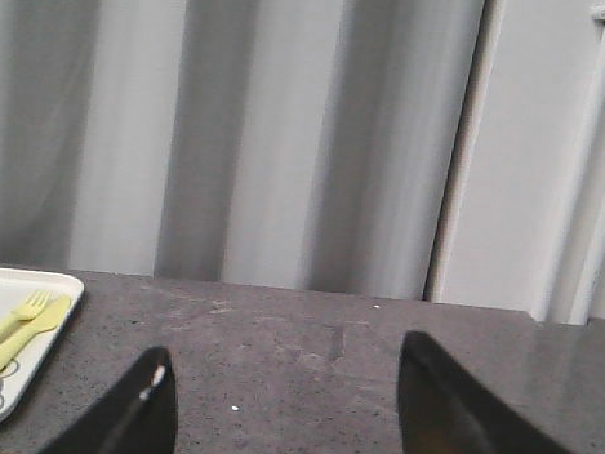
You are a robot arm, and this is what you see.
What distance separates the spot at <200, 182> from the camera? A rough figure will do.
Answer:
Maybe 0.74 meters.
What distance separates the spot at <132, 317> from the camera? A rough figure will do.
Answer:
Maybe 0.63 meters.
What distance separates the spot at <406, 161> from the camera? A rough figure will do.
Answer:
Maybe 0.74 meters.
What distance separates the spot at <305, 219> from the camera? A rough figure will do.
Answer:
Maybe 0.76 meters.
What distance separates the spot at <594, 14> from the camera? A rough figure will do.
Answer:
Maybe 0.68 meters.
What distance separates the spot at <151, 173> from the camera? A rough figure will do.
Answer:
Maybe 0.72 meters.
